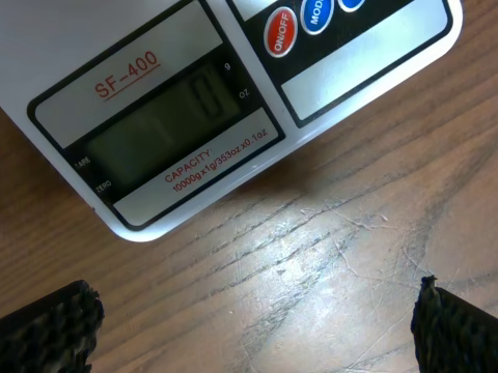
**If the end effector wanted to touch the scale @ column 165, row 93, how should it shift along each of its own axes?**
3.1 cm to the left, 5.1 cm up and 4.4 cm forward.

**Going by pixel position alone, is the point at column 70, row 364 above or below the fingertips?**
Below.

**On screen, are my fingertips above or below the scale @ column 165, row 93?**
Below.

